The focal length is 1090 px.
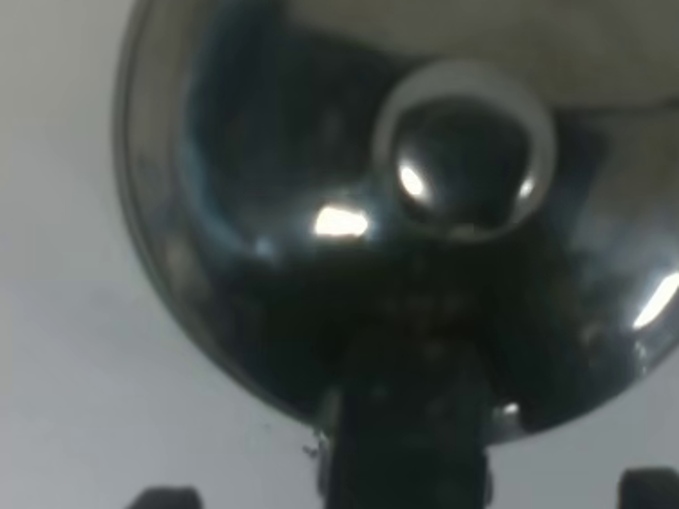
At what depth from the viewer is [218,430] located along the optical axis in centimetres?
22.3

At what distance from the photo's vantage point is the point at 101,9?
20.9 cm

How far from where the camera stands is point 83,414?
22.2 centimetres

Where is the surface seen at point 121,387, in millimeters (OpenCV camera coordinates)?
(-44, 27, 222)

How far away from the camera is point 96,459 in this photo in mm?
223

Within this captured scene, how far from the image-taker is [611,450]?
22.8cm

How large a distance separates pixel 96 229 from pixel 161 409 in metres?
0.038

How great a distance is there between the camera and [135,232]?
21.3 cm

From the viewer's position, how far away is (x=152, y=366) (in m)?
0.222

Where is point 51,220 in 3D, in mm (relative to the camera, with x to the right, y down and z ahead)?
(-56, -7, 217)

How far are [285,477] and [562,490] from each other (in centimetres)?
5.8

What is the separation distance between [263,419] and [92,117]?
0.226 feet

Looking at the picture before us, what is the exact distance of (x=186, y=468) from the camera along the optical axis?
0.733 feet

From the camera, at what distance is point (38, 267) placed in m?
0.218

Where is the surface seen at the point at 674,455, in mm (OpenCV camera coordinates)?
(70, 42, 228)
